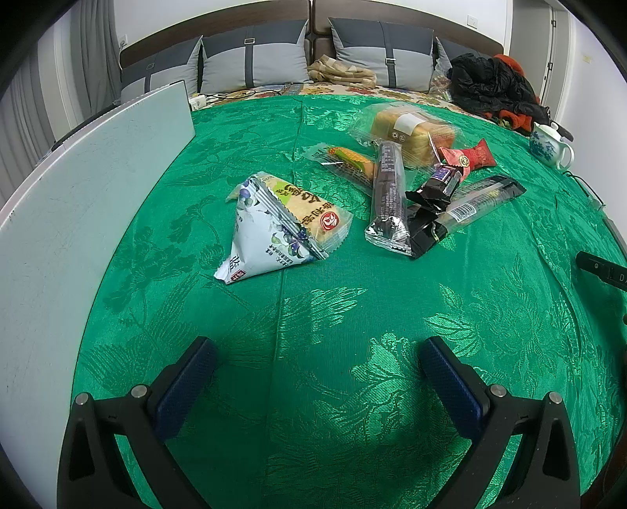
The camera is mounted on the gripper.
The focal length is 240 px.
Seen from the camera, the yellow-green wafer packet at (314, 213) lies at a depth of 14.8 cm.
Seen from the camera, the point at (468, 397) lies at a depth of 6.0 cm.
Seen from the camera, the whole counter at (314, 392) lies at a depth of 9.8 cm.
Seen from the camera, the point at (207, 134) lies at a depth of 30.1 cm.
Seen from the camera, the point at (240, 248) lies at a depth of 12.6 cm.
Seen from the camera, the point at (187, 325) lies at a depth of 11.8 cm.
